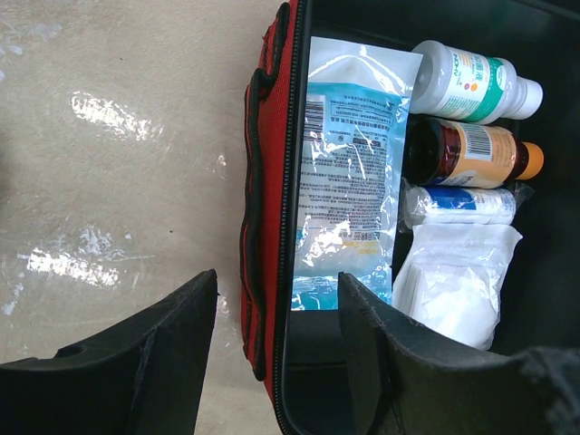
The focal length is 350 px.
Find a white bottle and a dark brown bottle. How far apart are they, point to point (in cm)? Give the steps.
White bottle: at (471, 77), depth ≈ 22.1 cm
Dark brown bottle: at (467, 154), depth ≈ 22.4 cm
Gap across the image ≈ 4.8 cm
Depth gap = 22.4 − 22.1 = 0.3 cm
Straight-line distance = √(gap across the image² + depth gap²) = √(4.8² + 0.3²) = 4.8 cm
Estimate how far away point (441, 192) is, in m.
0.241
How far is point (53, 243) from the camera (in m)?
0.203
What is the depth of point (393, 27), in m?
0.231
